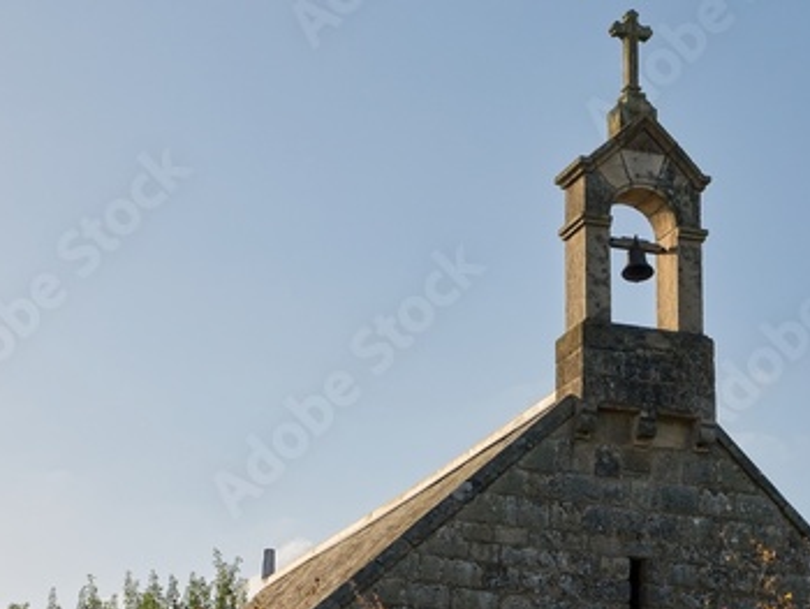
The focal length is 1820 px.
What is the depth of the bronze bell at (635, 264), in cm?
1564.8
